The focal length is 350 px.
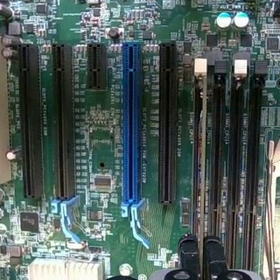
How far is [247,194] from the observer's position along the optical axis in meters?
0.194

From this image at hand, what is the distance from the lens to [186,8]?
0.630ft

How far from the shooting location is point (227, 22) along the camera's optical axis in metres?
0.181

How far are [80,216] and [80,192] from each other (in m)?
0.015

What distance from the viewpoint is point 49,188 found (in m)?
0.216

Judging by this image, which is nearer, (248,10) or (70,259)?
(248,10)

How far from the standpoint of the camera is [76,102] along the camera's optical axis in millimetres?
208

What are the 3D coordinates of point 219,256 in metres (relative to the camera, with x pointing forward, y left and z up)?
(0.128, -0.030, -0.045)

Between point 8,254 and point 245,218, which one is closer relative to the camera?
point 245,218

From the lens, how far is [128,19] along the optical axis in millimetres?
198

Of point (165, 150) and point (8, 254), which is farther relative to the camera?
point (8, 254)

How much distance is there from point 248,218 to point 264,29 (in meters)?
0.107

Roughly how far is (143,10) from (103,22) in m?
0.024

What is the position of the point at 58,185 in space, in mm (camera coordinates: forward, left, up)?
(207, 48, -27)

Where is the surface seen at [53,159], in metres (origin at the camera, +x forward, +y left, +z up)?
(0.212, 0.051, -0.012)

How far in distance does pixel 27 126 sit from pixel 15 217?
60 millimetres

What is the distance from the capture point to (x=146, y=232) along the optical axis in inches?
8.22

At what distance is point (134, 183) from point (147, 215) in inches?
0.90

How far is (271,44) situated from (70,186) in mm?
142

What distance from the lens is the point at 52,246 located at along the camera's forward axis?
0.221m

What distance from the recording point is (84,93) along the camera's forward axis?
207mm
